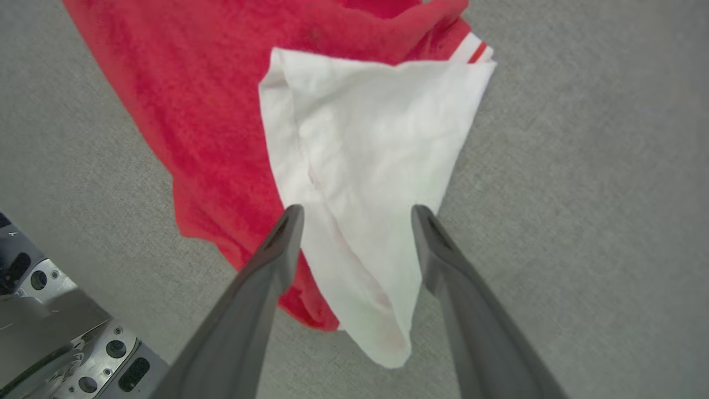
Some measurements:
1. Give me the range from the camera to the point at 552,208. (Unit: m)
That's 0.153 m.
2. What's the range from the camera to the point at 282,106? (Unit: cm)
That's 11.5 cm.
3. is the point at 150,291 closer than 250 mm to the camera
yes
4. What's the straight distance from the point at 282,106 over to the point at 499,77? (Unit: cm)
Straight line: 11.9 cm.
